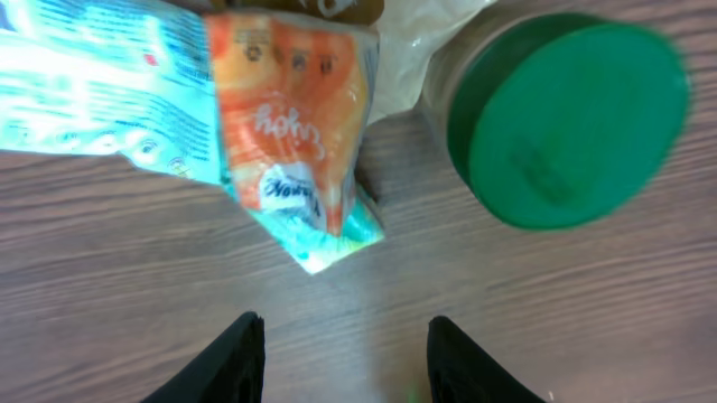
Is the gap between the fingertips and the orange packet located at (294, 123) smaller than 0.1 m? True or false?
true
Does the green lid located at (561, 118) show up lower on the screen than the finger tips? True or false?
false
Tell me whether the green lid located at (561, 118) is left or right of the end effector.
right
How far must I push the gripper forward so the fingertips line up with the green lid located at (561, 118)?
0.032 m
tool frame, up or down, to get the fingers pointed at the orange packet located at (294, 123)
up
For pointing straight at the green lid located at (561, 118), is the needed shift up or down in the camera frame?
up
